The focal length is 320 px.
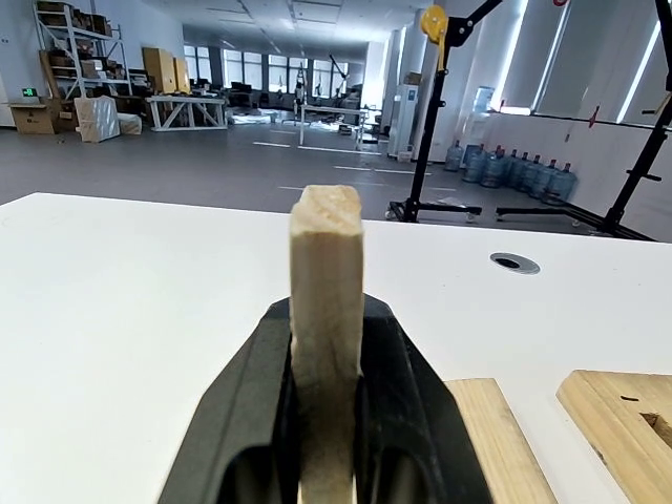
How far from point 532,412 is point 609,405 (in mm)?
43

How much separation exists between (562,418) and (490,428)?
0.221ft

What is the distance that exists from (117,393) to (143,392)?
0.049ft

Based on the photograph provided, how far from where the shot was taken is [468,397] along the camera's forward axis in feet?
0.628

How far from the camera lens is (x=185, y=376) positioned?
210 millimetres

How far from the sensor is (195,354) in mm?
227

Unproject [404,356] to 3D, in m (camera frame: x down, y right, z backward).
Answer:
(0.017, 0.014, -0.065)

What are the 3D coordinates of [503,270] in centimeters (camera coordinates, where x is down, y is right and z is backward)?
(-0.5, 20.0, -38.0)

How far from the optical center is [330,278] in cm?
5.8

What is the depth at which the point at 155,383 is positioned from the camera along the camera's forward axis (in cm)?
20.4

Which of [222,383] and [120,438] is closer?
[222,383]

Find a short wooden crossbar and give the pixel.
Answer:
(327, 263)

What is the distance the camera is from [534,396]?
21.8cm

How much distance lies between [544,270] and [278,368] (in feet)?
1.389

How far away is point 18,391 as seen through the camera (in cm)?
18.9

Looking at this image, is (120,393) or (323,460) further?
(120,393)

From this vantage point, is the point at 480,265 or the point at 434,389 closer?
the point at 434,389

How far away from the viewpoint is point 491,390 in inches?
7.81
